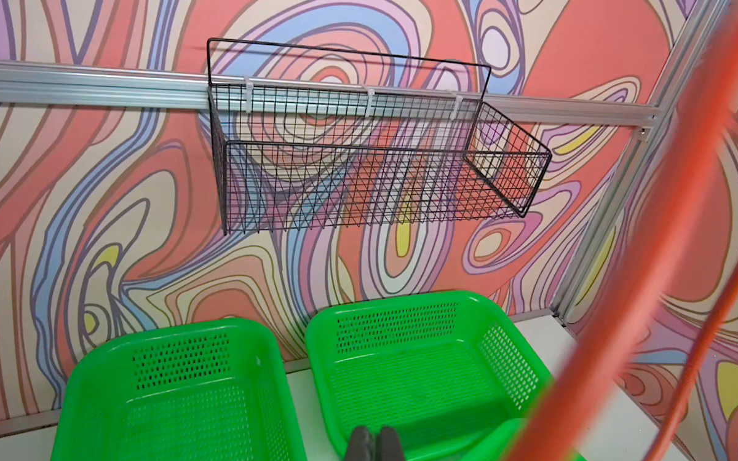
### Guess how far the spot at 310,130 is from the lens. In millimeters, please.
566 mm

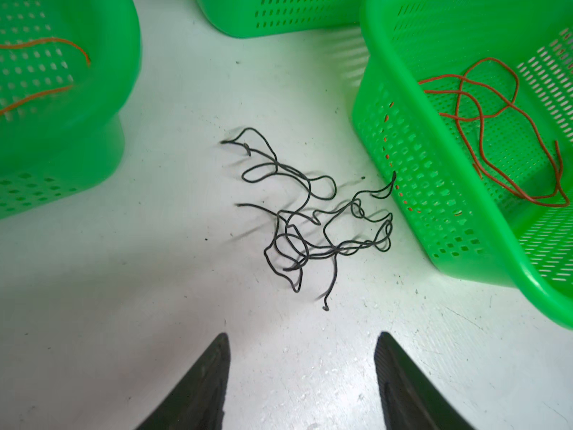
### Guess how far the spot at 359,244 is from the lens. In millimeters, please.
211 mm

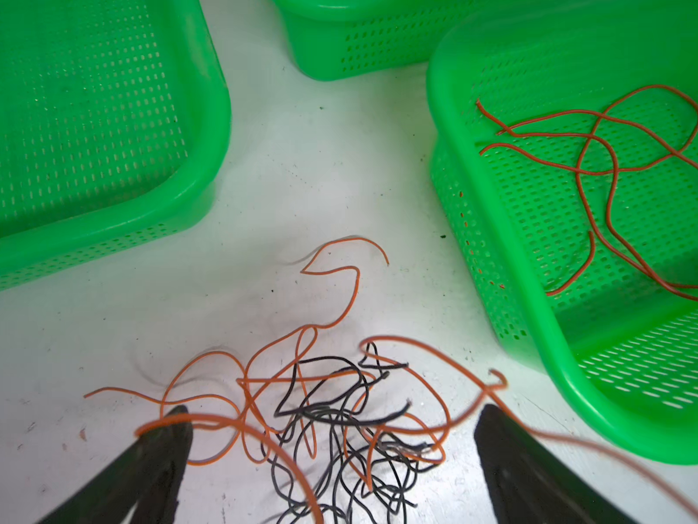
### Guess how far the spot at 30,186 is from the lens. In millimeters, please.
221 mm

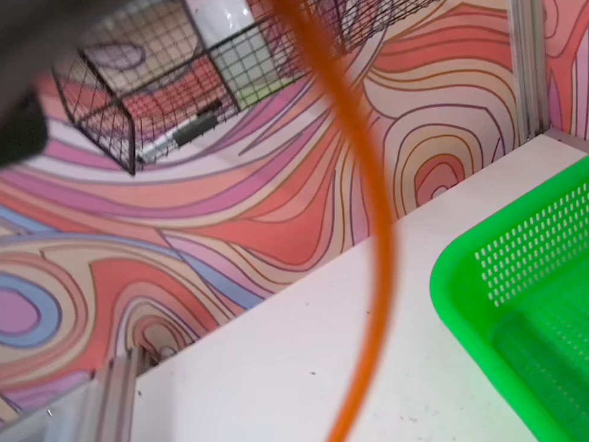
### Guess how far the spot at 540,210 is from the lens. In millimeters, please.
360 mm

